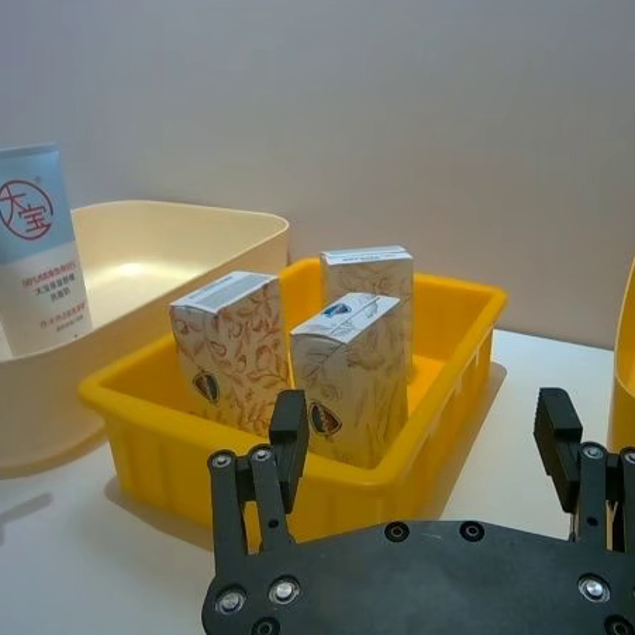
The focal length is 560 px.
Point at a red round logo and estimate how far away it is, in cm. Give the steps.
Location: (26, 206)
Edge pixels: (6, 227), (43, 190)
Size in pixels = √((43 - 6)² + (227 - 190)²) = 52 px
Real size ≈ 3.2 cm
Depth = focal length × real size / size in pixels = 560 × 3.2 / 52 = 34.5 cm
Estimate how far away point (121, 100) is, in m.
0.613
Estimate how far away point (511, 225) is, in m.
0.489
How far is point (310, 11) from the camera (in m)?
0.490
